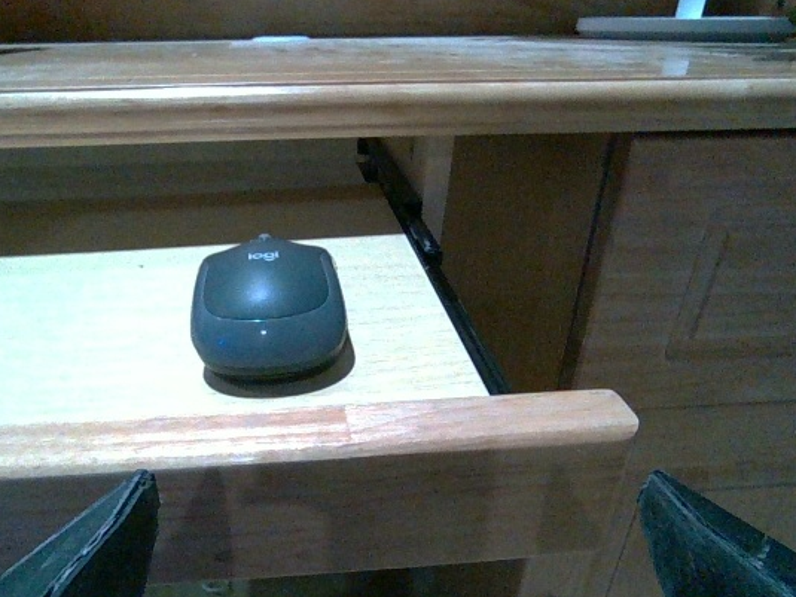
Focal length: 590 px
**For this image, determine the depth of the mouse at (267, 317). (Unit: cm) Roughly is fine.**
~21 cm

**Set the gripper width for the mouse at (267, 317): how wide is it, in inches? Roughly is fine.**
~2 in

